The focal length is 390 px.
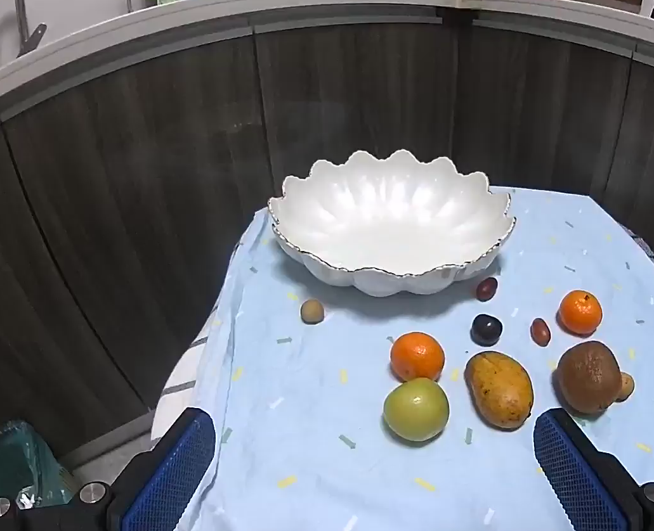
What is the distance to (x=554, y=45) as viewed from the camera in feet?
1.694

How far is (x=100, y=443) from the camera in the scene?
0.702 m

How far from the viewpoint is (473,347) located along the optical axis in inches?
13.28

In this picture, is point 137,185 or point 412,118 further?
point 412,118

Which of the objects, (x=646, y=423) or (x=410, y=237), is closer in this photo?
(x=646, y=423)

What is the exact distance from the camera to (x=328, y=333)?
0.368 m

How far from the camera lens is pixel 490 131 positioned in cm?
73.1

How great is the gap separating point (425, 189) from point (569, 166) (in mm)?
315

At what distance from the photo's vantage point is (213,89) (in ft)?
1.742

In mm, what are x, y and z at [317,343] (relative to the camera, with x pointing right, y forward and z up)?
(-9, 359, -73)

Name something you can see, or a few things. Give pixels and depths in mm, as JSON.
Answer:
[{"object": "white scalloped bowl", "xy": [389, 199], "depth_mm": 542}, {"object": "green apple", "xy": [415, 410], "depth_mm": 249}, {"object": "dark plum", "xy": [485, 329], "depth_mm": 331}, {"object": "yellow mango", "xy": [498, 388], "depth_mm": 262}, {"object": "brown kiwi", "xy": [588, 377], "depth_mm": 244}, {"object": "kitchen counter", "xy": [379, 0], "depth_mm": 556}]

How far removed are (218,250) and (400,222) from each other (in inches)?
13.07

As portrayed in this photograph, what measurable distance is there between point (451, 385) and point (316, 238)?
25.3 cm

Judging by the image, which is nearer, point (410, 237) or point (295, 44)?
point (410, 237)

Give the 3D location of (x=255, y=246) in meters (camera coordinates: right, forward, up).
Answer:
(-0.090, 0.488, 0.025)

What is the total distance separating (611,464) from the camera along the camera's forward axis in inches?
2.47

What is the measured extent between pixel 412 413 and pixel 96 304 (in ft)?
1.859

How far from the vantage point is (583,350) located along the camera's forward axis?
0.262 metres
